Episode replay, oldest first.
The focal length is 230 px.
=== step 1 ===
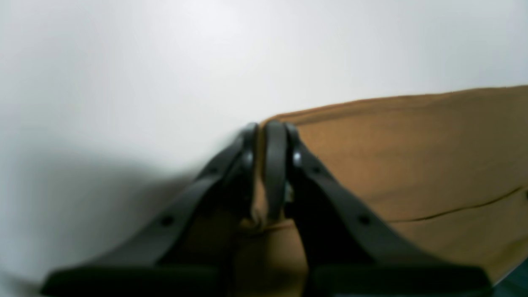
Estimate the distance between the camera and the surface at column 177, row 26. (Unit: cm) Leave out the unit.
10.2
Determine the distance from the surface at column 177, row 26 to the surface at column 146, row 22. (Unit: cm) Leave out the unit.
1.2
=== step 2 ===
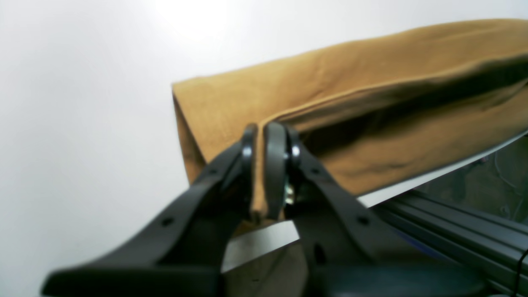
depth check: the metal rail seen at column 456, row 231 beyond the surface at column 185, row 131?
Yes
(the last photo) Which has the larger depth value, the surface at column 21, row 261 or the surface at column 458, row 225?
surface at column 458, row 225
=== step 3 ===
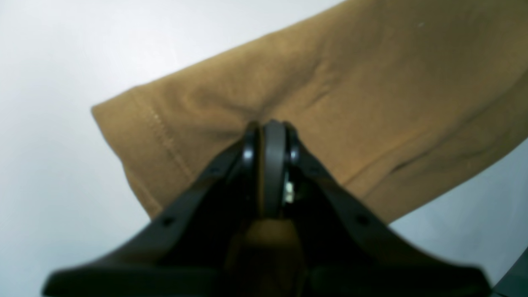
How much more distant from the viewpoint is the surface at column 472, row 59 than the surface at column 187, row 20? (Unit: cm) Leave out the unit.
3.3
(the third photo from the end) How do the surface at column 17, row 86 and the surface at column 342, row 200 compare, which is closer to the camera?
surface at column 342, row 200
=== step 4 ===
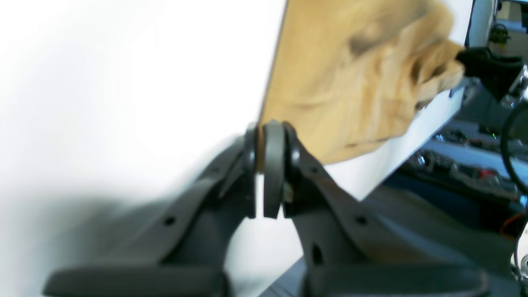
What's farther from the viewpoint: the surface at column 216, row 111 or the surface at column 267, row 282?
surface at column 267, row 282
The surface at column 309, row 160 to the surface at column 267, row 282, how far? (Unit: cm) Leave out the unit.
15.1
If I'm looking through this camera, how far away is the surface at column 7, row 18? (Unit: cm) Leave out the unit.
6.5
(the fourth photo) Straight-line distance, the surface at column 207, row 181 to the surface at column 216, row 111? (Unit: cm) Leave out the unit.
4.7
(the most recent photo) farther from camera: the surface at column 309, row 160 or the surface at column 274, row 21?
surface at column 274, row 21
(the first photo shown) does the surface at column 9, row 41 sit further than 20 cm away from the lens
No
